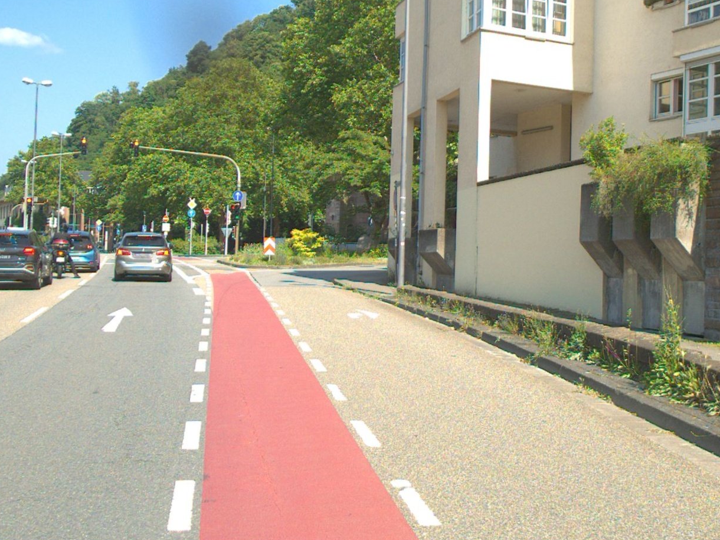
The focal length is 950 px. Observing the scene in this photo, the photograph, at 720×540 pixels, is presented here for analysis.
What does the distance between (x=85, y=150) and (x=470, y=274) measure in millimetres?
33446

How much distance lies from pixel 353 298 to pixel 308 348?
441 inches

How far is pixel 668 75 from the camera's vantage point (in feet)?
76.6

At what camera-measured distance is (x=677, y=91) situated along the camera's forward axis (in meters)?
23.4

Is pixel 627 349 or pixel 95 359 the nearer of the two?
pixel 627 349

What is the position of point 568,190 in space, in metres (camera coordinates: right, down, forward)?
(4.22, -1.54, 19.21)

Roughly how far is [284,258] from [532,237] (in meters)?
24.7

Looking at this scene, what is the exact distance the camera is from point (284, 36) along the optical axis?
67.2m

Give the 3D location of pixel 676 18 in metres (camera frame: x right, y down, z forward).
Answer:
(7.79, -5.90, 23.13)

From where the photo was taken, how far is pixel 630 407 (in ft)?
29.4

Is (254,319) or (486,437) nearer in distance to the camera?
(486,437)

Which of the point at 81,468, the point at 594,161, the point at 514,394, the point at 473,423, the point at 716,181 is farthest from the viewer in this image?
the point at 594,161

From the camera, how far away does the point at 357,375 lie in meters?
10.9

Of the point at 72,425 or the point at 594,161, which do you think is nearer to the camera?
the point at 72,425

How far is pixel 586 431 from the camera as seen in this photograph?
783cm

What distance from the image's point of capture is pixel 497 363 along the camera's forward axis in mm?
11899

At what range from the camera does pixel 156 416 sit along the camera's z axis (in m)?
8.40

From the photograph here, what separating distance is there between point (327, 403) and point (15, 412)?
9.09ft

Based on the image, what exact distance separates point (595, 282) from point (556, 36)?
31.9 ft

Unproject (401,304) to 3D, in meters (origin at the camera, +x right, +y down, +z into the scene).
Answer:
(0.96, 0.75, 21.72)

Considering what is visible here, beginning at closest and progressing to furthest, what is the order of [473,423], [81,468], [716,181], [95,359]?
[81,468], [473,423], [95,359], [716,181]

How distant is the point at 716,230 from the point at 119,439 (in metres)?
10.1

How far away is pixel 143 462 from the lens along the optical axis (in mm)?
6723
